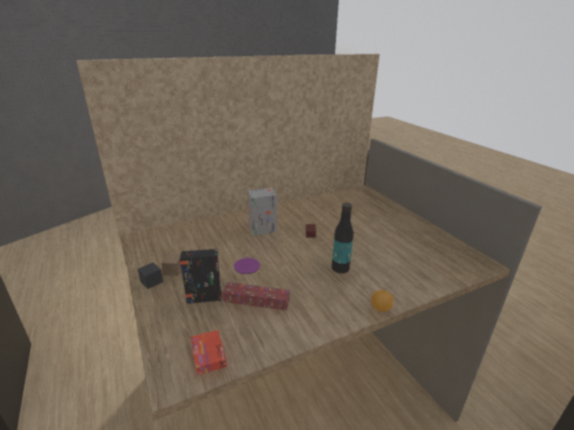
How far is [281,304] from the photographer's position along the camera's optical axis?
98.2 centimetres

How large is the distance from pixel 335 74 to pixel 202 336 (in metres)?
1.155

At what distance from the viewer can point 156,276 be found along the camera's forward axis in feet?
3.498

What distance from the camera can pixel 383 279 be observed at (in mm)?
1121

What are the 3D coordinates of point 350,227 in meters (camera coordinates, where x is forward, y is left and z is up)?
(1.078, -0.191, -0.039)

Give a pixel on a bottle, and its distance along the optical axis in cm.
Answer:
(343, 241), 108.6 cm

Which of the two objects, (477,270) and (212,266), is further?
(477,270)

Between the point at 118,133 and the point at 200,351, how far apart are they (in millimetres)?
804

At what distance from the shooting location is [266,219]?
1.325 metres

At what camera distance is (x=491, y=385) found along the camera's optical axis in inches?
67.41

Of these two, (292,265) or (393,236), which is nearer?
(292,265)

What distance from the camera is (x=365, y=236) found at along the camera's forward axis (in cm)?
134.9

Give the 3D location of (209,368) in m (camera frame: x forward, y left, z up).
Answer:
(0.808, 0.175, -0.347)

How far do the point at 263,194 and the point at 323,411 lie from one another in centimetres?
102.1

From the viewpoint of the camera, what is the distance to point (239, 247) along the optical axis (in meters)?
1.267

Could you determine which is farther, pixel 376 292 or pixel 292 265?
pixel 292 265

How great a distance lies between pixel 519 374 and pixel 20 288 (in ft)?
9.574

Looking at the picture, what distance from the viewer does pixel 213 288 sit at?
99.6cm

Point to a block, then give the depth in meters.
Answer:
[150, 275], 1.049 meters

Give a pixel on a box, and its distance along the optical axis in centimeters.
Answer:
(256,296), 98.6 centimeters
